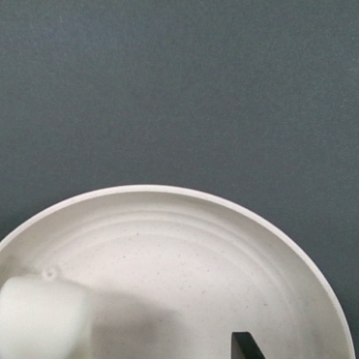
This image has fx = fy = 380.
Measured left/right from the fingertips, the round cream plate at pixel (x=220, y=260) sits 1.9 inches to the right.
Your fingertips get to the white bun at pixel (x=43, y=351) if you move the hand 1.1 inches to the left, 0.6 inches up and 1.0 inches back.
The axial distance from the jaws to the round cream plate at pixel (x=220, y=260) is 1.5 inches.
